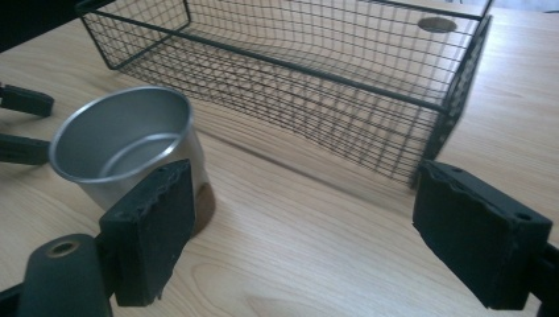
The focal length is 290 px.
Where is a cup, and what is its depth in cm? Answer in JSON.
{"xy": [128, 134], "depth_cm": 20.3}
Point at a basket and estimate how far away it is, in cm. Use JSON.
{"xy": [350, 70], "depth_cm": 32.8}
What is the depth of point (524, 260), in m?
0.062
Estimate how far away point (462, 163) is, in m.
0.232
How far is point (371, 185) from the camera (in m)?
0.224
